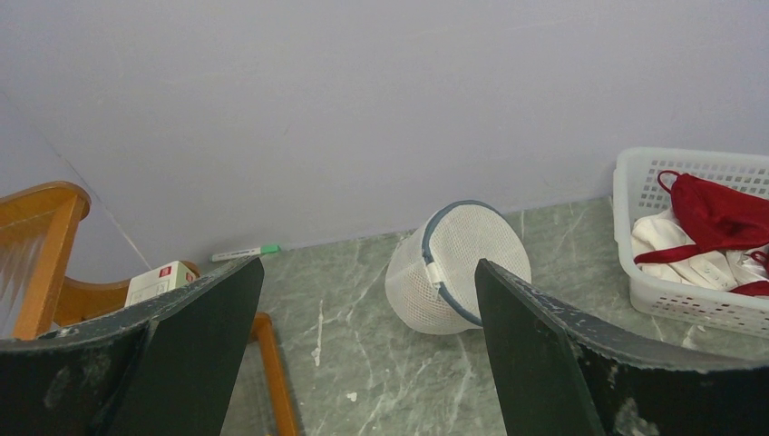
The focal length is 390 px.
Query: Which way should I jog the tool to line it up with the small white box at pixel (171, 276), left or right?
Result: Left.
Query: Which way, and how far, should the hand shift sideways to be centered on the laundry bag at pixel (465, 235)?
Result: Right by 10.6 cm.
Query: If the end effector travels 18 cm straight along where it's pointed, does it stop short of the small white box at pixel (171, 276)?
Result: No.
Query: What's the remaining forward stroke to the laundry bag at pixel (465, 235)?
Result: 21.4 cm.
